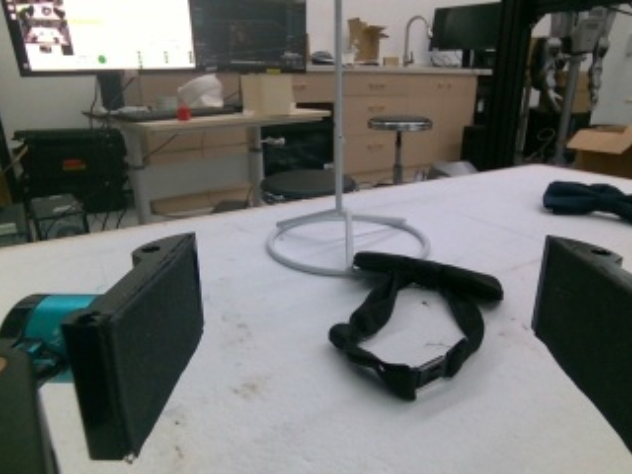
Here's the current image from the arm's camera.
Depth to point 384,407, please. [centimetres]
18.6
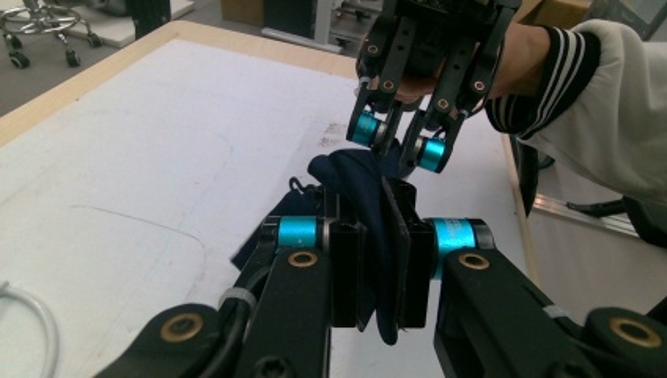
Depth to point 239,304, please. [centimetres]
6.3
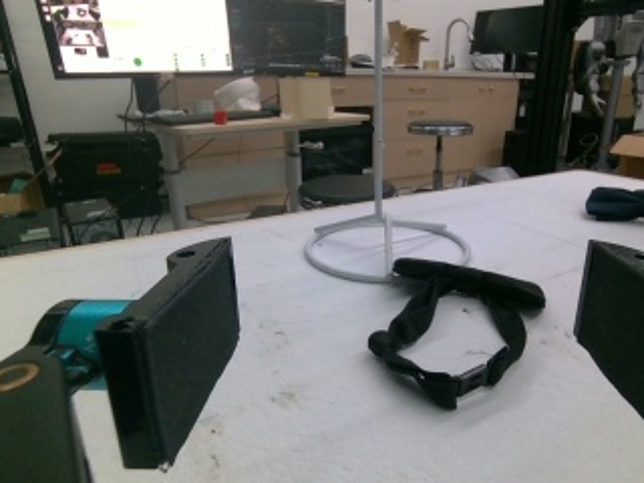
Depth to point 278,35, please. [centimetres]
184.0
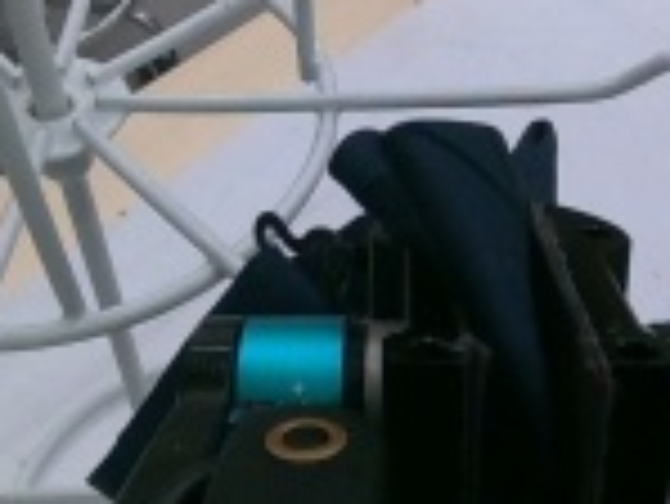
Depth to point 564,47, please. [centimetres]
49.9
